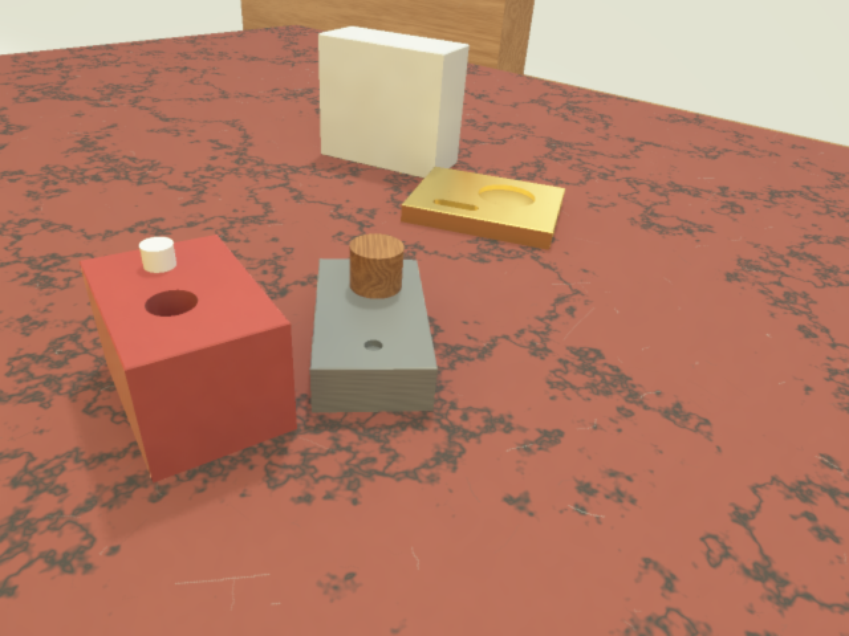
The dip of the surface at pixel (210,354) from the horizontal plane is 89°.
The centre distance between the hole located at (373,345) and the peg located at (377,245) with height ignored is 2 in.
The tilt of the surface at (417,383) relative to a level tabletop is 90°.
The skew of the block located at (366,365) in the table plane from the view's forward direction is 9°.
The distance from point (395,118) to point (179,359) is 12 in.
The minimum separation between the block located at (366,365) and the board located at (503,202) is 3 in.
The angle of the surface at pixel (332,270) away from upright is 90°.
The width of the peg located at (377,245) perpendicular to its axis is 1 in.
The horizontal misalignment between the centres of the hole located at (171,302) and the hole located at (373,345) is 3 in.
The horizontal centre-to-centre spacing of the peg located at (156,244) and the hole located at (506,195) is 10 in.
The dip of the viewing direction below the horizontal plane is 33°.
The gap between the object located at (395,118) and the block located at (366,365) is 7 in.
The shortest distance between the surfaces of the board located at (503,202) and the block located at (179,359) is 6 in.
